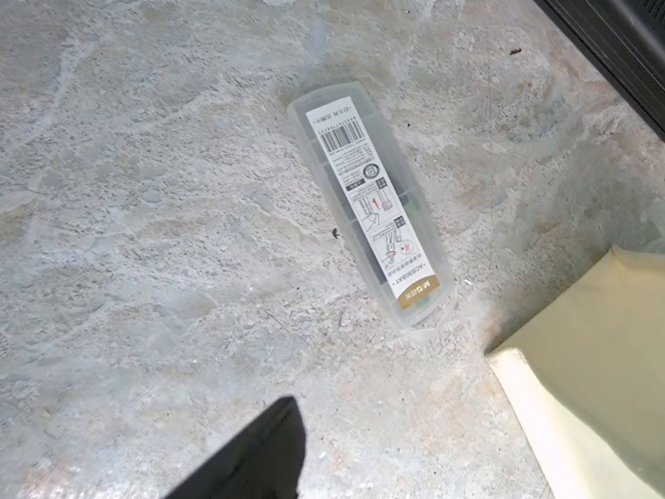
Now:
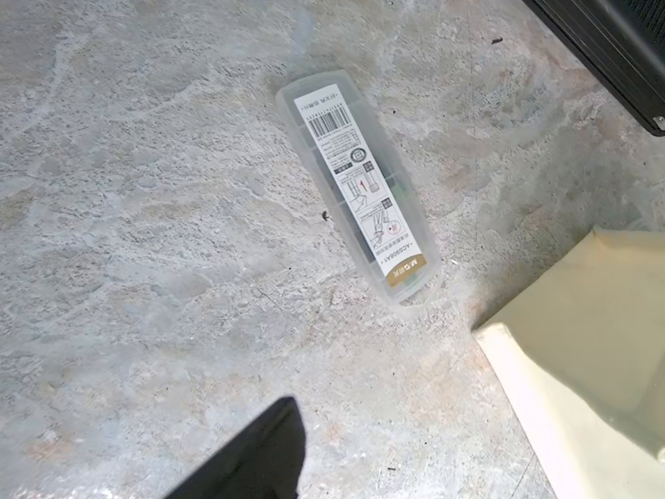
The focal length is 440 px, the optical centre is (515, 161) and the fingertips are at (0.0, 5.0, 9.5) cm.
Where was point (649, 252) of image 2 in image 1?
out of view
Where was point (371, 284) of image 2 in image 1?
[382, 306]
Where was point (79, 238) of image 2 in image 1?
[80, 255]
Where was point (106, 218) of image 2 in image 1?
[108, 234]
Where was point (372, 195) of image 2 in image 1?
[384, 213]
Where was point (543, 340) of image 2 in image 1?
[559, 367]
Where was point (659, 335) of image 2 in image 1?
out of view
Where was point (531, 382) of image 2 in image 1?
[547, 413]
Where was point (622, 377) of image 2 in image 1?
[646, 418]
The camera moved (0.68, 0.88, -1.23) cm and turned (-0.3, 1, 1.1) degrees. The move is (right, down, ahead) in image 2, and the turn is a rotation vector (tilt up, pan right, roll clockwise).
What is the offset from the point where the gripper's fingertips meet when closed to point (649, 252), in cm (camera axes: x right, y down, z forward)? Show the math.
Same point in image 1: out of view, so can't triangulate
Depth by eye ~ 26.7 cm
Right of the camera ~ 8.1 cm
Down from the camera ~ 5.2 cm
Offset = (right, down, depth) - fingertips = (8.1, 5.2, 26.7) - (0.0, 5.0, 9.5) = (8.1, 0.2, 17.2) cm
Would the fingertips close on that exact spot? no
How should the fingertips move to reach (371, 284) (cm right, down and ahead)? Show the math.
Same point in image 1: (382, 306)
Lens distortion: small
Corrected for the turn = (382, 306) rotated by (0.3, -1, -1.1) degrees = (377, 307)
Shift in y = 307 - 284 = 23 px
Pixels from centre = 307 - 161 = 146 px
Depth = (focal length * move down - pixels from centre * move ahead) / shift = (440 * 0.88 - 146 * (-1.23)) / 23 = (387.2 - (-179.58)) / 23 = 566.78 / 23 = 24.6 cm
Right of the camera ~ -8.1 cm
Down from the camera ~ 6.5 cm
Offset = (right, down, depth) - fingertips = (-8.1, 6.5, 24.6) - (0.0, 5.0, 9.5) = (-8.1, 1.5, 15.1) cm
Would the fingertips close on that exact spot? no
